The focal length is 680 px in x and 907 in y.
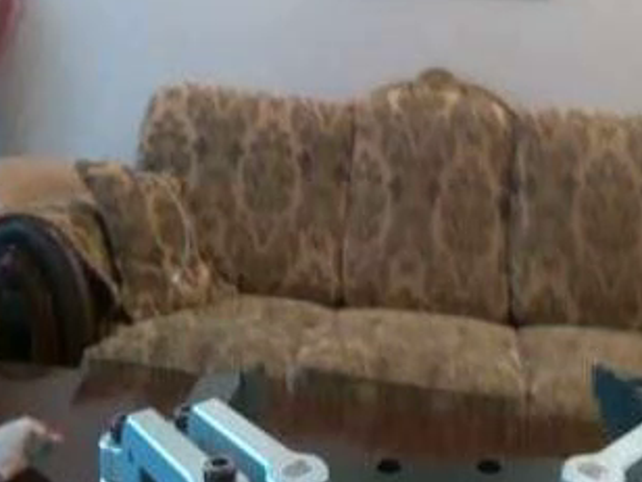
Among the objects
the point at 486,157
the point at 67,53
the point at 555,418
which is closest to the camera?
the point at 555,418

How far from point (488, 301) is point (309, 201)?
2.084 feet

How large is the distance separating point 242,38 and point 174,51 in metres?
0.28

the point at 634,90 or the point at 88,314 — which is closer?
the point at 88,314

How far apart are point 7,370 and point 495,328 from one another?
4.272 ft

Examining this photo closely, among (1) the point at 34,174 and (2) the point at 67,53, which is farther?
(2) the point at 67,53

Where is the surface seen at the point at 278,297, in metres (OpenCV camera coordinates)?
(-0.132, 0.132, 2.253)

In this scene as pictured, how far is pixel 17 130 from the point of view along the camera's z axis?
9.354 ft

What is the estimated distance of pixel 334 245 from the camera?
88.60 inches

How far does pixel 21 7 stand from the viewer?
2814 mm

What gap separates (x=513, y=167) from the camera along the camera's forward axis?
7.108 ft

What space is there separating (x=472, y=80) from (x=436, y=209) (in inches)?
18.93

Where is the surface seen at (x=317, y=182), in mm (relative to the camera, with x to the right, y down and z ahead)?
(-5, -151, 2284)

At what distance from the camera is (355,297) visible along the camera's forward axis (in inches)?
87.00

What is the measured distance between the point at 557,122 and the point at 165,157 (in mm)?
1321

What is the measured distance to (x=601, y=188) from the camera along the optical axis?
2049 millimetres

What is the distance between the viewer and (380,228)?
7.289 ft

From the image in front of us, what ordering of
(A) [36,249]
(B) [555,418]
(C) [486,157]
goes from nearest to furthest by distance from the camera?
(B) [555,418] → (A) [36,249] → (C) [486,157]

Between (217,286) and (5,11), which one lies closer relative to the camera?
(217,286)

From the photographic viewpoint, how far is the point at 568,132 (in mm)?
2105

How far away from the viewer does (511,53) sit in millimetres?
2400

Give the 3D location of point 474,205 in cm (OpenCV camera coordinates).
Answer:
(50.0, -8.8, 216.6)

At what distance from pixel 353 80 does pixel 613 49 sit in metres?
0.96
